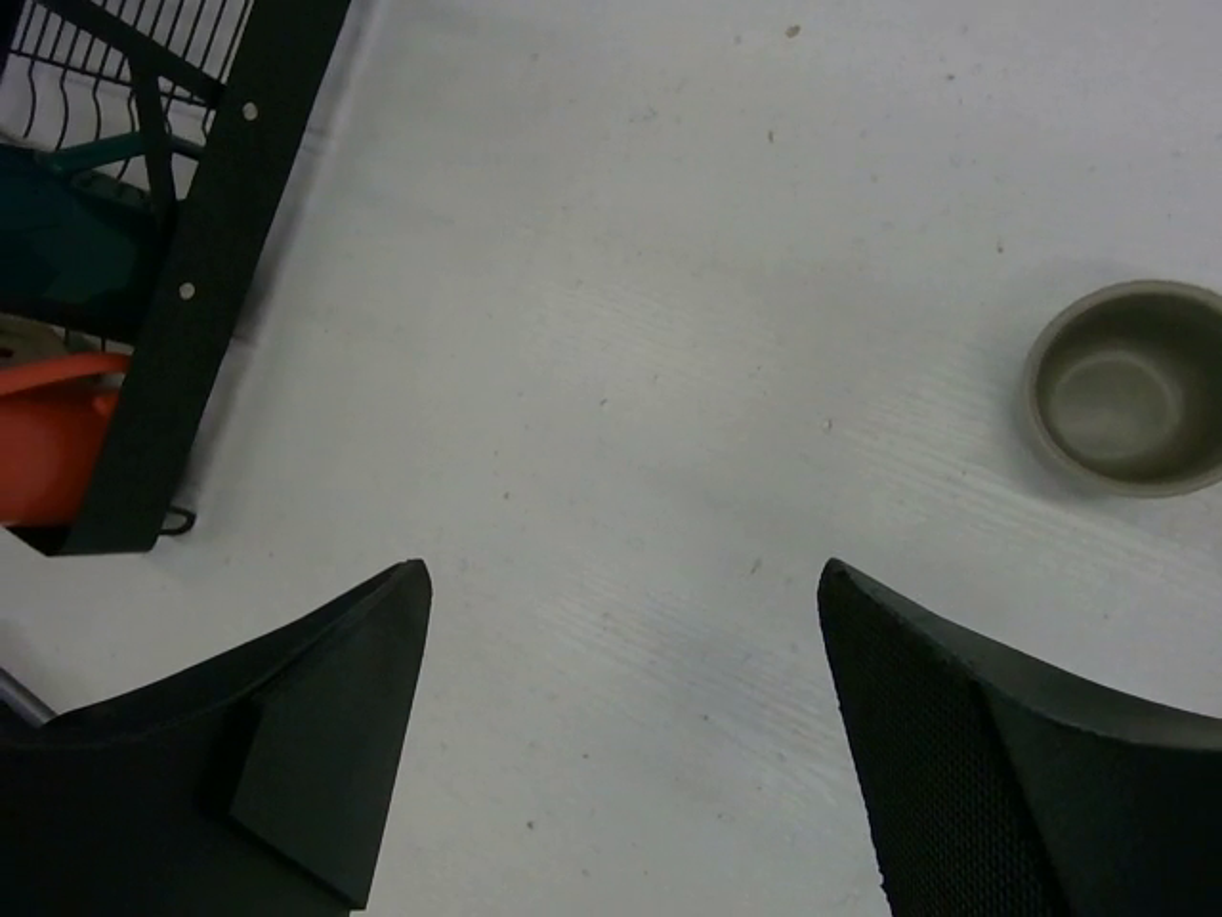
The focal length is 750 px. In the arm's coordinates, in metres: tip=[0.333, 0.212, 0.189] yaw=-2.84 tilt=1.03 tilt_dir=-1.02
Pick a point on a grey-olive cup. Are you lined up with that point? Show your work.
Grey-olive cup: pixel (1127, 388)
Spot straight below the gripper: (784, 554)
Gap right in the image ~ 0.124 m
Gap up in the image ~ 0.058 m
Image right, in the arm's axes = (cos(yaw), sin(yaw)) = (cos(-2.84), sin(-2.84)) = (-0.955, -0.297)
Image up, in the arm's axes = (-sin(yaw), cos(yaw)) = (0.297, -0.955)
Move = gap right * image right + gap up * image up = 0.124 * (-0.955, -0.297) + 0.058 * (0.297, -0.955) = (-0.101, -0.092) m
Goal = tip + move = (0.333, 0.212) + (-0.101, -0.092) = (0.232, 0.120) m
Length of the move = sqrt((-0.101)**2 + (-0.092)**2) = 0.137 m
Lined up (within 0.02 m)? 0.137 >= 0.02, so no
